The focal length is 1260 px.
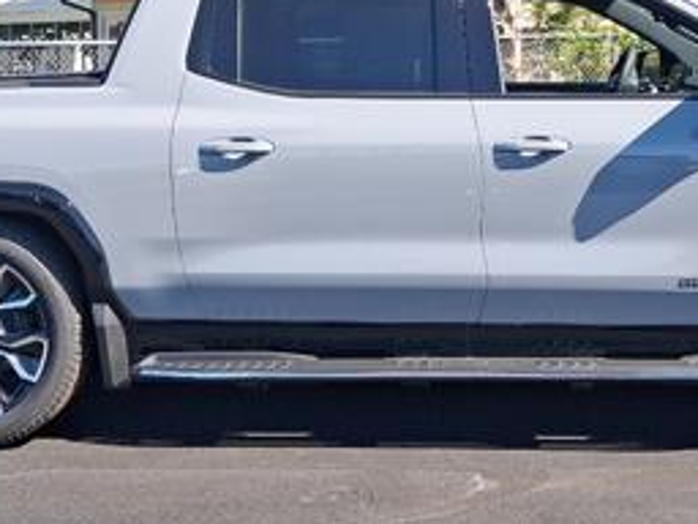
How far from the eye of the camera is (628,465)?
455 cm

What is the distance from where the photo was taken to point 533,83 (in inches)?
207

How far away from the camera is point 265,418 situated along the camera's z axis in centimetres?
524

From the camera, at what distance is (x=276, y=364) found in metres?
4.67

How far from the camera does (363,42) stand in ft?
15.4

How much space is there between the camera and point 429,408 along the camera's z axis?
17.4 feet

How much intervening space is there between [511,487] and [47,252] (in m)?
1.93

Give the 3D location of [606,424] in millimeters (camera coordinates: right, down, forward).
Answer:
(1025, 641, 4999)

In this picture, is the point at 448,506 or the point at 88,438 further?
the point at 88,438

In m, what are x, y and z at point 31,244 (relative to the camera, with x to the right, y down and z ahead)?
(-1.19, -0.07, 4.80)

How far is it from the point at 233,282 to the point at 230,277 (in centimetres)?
2

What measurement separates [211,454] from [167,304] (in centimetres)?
59

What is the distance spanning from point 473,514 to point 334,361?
85 centimetres

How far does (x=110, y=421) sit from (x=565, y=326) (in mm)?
1930

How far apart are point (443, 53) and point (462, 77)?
12 centimetres

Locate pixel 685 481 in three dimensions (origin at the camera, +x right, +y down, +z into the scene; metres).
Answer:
(1.18, 0.76, 4.39)

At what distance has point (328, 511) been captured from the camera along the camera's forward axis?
4.21 meters

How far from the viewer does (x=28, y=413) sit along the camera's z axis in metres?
4.84

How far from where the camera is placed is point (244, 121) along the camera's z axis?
4610 millimetres
